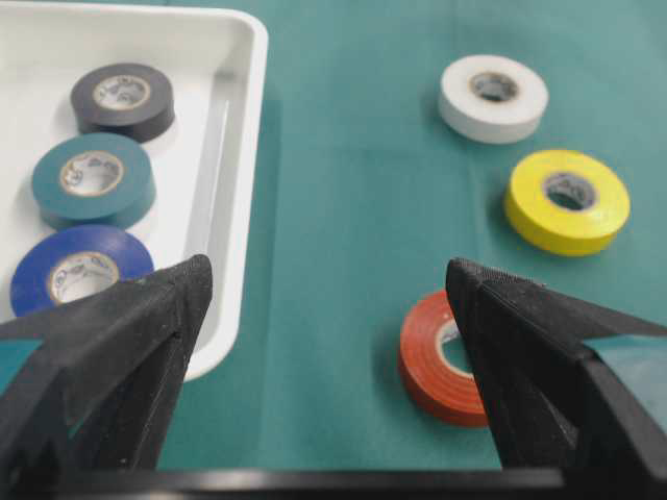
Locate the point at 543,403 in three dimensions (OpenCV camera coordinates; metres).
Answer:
(0.044, 0.032, 0.132)

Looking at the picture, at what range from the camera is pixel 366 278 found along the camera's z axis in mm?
390

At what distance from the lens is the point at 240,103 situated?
17.44 inches

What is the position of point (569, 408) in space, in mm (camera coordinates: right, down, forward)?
(39, 26, 104)

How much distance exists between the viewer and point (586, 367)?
0.315 feet

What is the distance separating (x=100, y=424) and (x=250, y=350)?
0.757ft

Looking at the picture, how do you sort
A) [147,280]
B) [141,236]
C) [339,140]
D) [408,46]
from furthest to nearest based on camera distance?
[408,46] → [339,140] → [141,236] → [147,280]

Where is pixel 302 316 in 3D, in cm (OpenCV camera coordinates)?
(-1.1, 4.0, 37.2)

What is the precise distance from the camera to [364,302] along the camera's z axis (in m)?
0.380

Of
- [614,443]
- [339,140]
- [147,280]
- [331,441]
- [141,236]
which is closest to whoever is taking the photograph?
[614,443]

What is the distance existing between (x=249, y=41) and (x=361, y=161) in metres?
0.118

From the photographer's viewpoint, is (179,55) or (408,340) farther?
(179,55)

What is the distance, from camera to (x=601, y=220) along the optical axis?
0.401 meters

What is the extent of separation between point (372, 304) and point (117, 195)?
16.3 centimetres

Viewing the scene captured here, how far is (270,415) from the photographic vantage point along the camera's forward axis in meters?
0.336

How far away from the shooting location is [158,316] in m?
0.124

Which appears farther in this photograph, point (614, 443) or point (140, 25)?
point (140, 25)

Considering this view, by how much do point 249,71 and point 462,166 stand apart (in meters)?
0.156

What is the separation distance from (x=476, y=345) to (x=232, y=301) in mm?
198

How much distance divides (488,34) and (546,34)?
0.050m

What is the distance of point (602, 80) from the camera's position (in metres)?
0.513

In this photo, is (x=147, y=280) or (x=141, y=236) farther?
(x=141, y=236)

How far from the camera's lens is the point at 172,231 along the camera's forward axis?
1.314 feet
